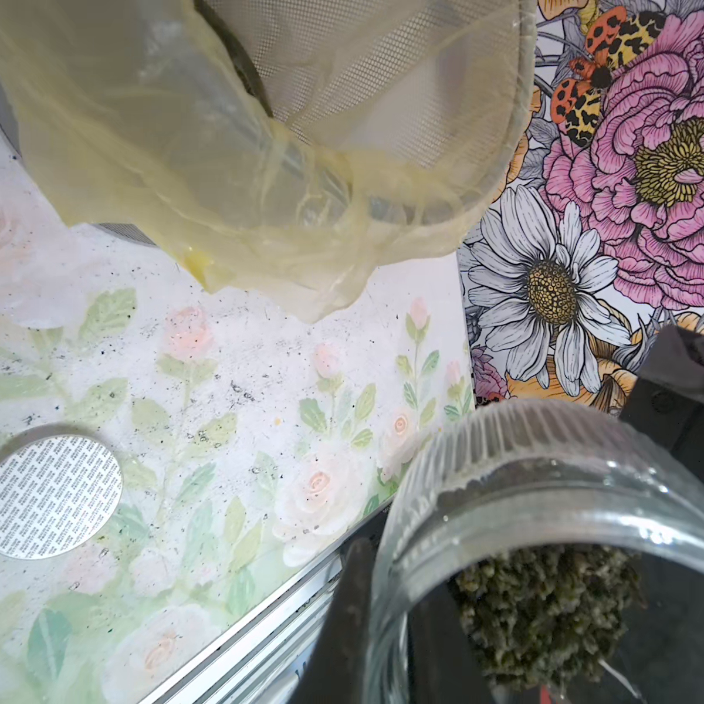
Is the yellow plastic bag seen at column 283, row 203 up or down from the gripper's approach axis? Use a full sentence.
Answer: For pointing at the yellow plastic bag seen at column 283, row 203, the required vertical shift in the end effector's frame is up.
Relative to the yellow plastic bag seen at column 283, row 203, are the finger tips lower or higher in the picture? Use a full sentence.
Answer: In the picture, the finger tips appear lower than the yellow plastic bag seen at column 283, row 203.
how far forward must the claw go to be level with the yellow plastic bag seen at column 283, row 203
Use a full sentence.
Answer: The forward distance from the fingertips along the gripper's axis to the yellow plastic bag seen at column 283, row 203 is 6.0 cm.
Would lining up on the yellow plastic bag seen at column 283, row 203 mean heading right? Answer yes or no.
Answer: No
